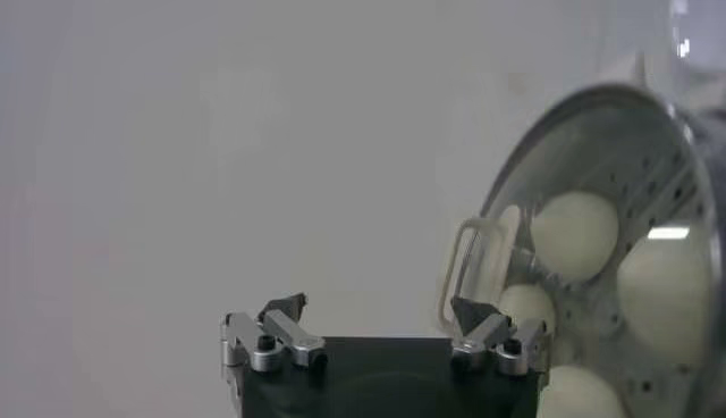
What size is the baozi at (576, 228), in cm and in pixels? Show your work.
Actual size: about 7.6 cm
Endpoints: (551, 271), (597, 194)
Apparent size = sqrt((597 - 551)^2 + (271 - 194)^2) = 90 px
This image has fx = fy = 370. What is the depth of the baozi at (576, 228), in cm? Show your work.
Distance = focal length * actual size / apparent size = 370 * 7.6 / 90 = 31.2 cm
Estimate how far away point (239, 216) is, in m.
0.573
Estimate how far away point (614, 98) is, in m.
0.268
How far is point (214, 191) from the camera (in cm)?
57.5
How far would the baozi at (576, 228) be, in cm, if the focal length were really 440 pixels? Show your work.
Distance = focal length * actual size / apparent size = 440 * 7.6 / 90 = 37.2 cm
